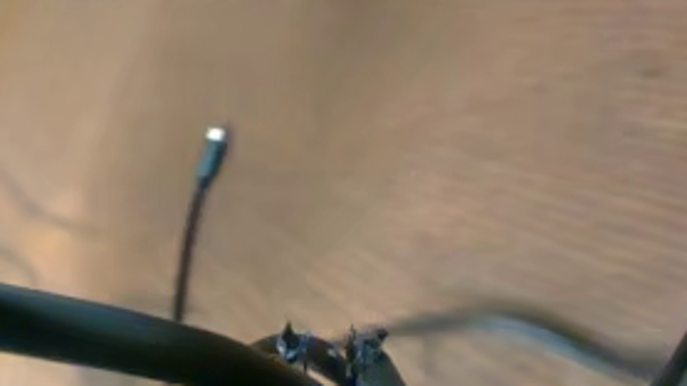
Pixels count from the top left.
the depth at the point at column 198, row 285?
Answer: About 406 mm from the camera.
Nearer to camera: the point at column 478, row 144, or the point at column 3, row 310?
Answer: It looks like the point at column 3, row 310 is nearer.
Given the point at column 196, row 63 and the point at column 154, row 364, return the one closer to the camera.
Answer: Closer: the point at column 154, row 364
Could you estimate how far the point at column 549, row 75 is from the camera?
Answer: The depth is 281 mm.
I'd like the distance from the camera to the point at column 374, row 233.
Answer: Approximately 323 mm.
